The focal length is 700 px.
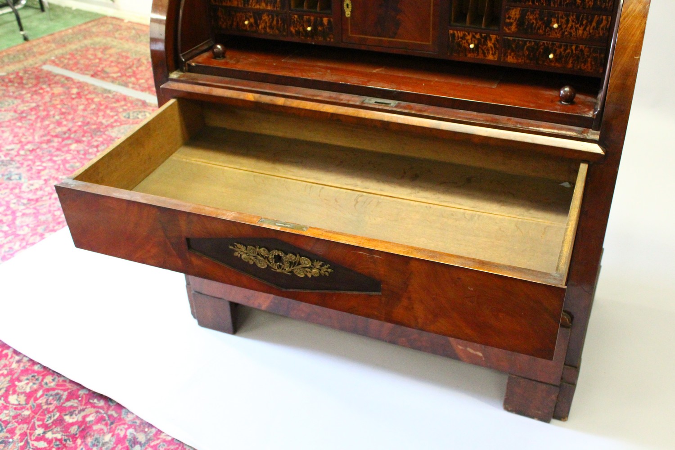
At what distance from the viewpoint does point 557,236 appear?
142 cm

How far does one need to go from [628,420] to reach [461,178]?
674 mm

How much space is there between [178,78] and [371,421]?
930 millimetres

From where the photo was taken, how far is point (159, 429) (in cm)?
162

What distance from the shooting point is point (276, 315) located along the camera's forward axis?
6.31ft

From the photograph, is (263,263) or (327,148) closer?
(263,263)

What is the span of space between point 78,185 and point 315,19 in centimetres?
68

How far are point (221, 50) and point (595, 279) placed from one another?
1.01 m

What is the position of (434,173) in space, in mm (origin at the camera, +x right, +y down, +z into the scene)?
(231, -123, 1657)

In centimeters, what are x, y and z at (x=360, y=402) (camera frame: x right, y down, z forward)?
(5, 42, 166)

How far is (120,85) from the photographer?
3.40m

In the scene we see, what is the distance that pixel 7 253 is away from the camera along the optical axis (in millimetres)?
2248

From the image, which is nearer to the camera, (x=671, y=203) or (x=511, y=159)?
(x=511, y=159)

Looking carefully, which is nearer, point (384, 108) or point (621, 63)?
point (621, 63)

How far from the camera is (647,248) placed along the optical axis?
6.95ft

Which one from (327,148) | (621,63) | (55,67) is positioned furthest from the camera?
(55,67)

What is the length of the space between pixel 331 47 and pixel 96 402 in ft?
3.46

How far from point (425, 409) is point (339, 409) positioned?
200 mm

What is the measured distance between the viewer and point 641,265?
2.06 m

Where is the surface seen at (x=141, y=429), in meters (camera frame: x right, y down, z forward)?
(-0.46, 0.48, 1.63)

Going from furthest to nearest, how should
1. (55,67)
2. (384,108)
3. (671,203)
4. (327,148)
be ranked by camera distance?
(55,67), (671,203), (327,148), (384,108)

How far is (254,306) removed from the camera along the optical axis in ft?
5.86

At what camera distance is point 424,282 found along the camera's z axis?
3.92ft
